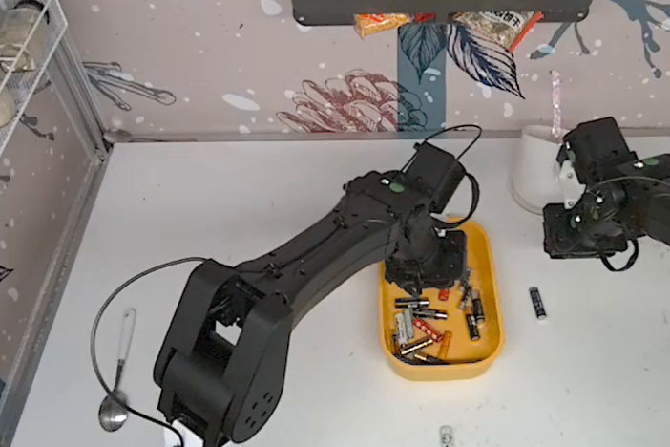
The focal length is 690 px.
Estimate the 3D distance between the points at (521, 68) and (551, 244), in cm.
44.5
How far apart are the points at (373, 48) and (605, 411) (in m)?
0.667
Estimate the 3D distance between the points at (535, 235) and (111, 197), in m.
0.710
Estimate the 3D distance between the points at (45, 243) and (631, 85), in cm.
103.9
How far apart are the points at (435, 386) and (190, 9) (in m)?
0.690
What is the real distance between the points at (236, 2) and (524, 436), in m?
0.767
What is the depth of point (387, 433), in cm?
91.4
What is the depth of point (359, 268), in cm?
65.4
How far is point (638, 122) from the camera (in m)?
1.270
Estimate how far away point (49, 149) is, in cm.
113.5
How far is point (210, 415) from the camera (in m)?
0.551
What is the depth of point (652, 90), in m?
1.237
